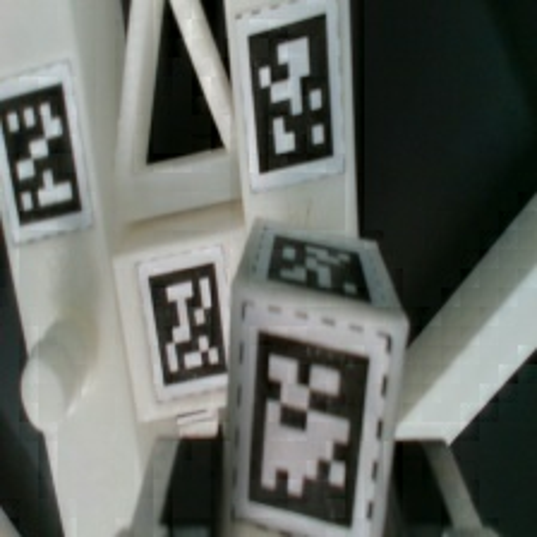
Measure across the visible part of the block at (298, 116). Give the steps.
Real size ~ 2.9 cm
Opposite edges: (240, 119), (351, 114)
Size in the image = sqrt((351 - 240)**2 + (119 - 114)**2) = 111 px
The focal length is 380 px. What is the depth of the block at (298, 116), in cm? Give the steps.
Depth = focal length * real size / size in the image = 380 * 2.9 / 111 = 9.9 cm
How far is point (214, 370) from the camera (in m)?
0.117
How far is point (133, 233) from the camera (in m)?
0.116
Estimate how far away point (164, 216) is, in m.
0.118
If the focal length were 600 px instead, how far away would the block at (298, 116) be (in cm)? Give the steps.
Depth = focal length * real size / size in the image = 600 * 2.9 / 111 = 15.7 cm
